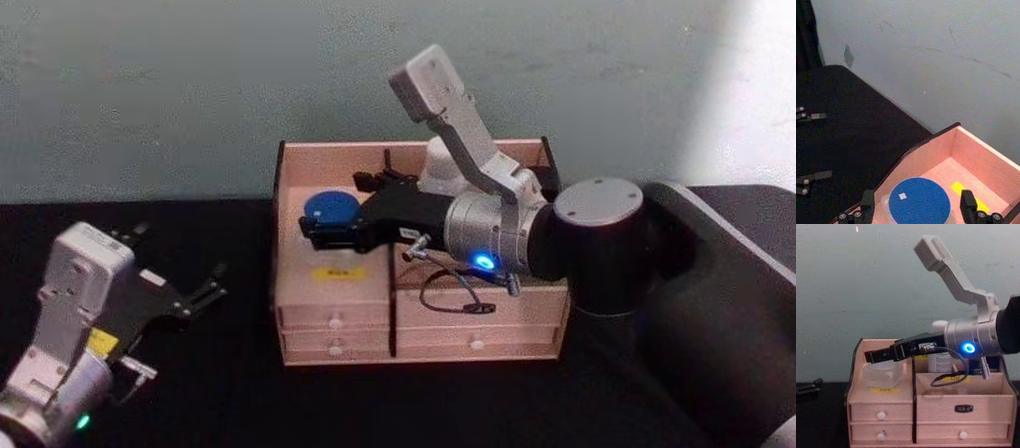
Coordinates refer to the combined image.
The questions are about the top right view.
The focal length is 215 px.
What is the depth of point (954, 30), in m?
0.321
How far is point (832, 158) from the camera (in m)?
0.402
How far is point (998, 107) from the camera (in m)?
0.316
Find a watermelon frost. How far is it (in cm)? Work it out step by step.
Location: (918, 205)
Edge pixels: (889, 209), (950, 208)
Size in the image = √((950 - 889)² + (209 - 208)²) = 61 px
Physical size ≈ 5.0 cm
Depth = focal length · physical size / size in the image = 215 · 5.0 / 61 = 17.6 cm
